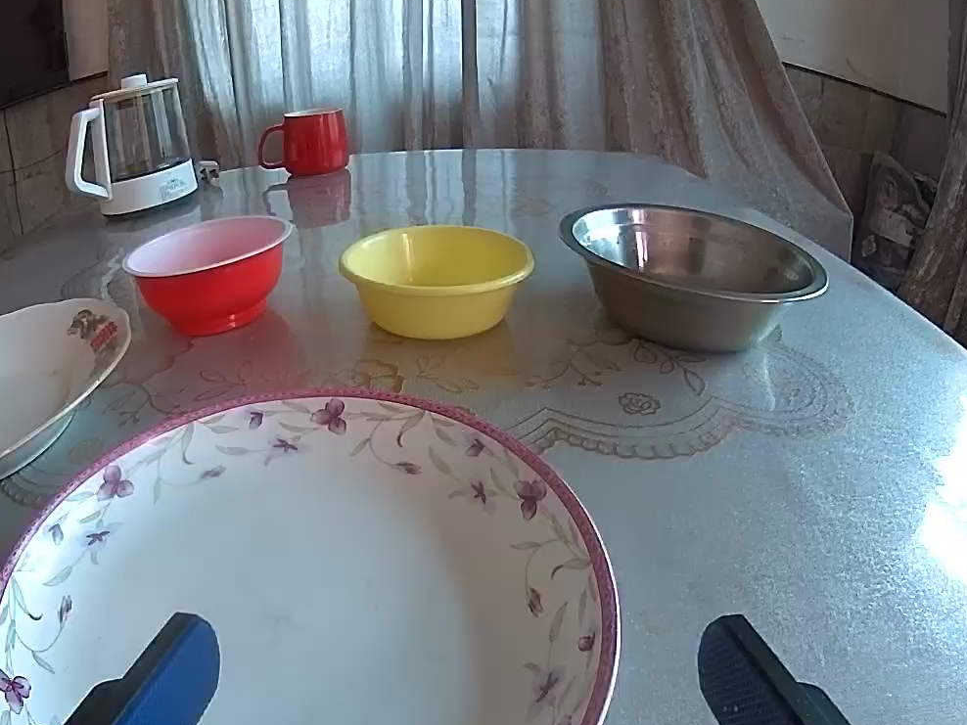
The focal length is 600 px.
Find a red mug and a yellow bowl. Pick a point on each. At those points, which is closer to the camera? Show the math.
Red mug: at (314, 144), depth: about 70.4 cm
Yellow bowl: at (439, 268), depth: about 39.5 cm
Comparison: 39.5 < 70.4
Closer to the camera: yellow bowl
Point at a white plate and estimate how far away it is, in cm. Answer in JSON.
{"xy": [407, 595], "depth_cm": 19.5}
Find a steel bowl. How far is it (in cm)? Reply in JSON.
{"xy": [755, 272], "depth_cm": 35.9}
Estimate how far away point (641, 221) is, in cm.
39.1
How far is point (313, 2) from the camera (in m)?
1.437
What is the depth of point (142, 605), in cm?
18.5
